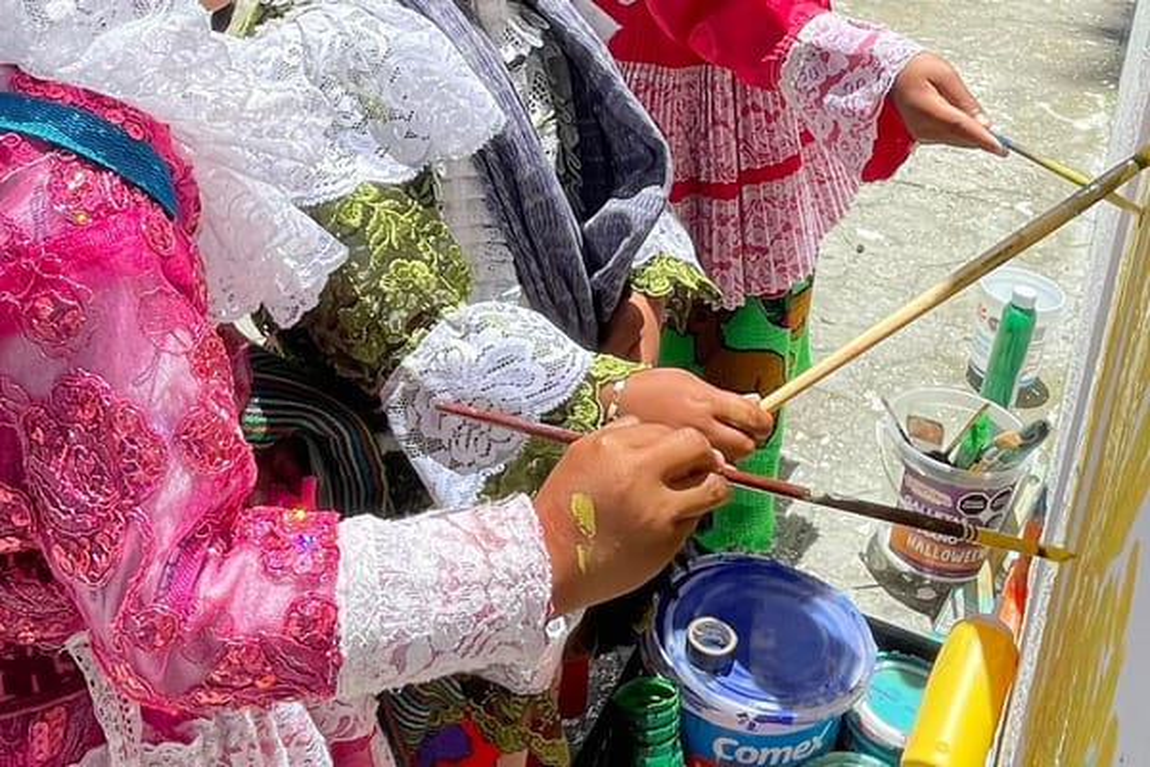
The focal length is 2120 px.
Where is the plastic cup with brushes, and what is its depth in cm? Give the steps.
Pixel: (945, 488)
Edge pixels: (907, 603), (978, 395)
Apparent size = √((978 - 907)² + (603 - 395)²) = 220 px
True size ≈ 18.2 cm
Depth = focal length × true size / apparent size = 2120 × 18.2 / 220 = 175.4 cm
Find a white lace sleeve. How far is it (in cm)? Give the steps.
Pixel: (447, 599)
Edge pixels: (340, 606), (549, 595)
Apparent size = √((549 - 340)² + (606 - 595)²) = 209 px
True size ≈ 10.8 cm
Depth = focal length × true size / apparent size = 2120 × 10.8 / 209 = 109.6 cm
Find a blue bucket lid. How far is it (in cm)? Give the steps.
Pixel: (773, 639)
Edge pixels: (662, 599), (869, 679)
Apparent size = √((869 - 662)² + (679 - 599)²) = 222 px
True size ≈ 16.3 cm
Depth = focal length × true size / apparent size = 2120 × 16.3 / 222 = 155.7 cm
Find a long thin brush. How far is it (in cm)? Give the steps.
Pixel: (798, 489)
Edge pixels: (441, 403), (1068, 558)
Apparent size = √((1068 - 441)² + (558 - 403)²) = 646 px
True size ≈ 32.5 cm
Depth = focal length × true size / apparent size = 2120 × 32.5 / 646 = 106.7 cm
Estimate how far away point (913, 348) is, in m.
2.176
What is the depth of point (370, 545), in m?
1.095
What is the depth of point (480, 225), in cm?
129.4
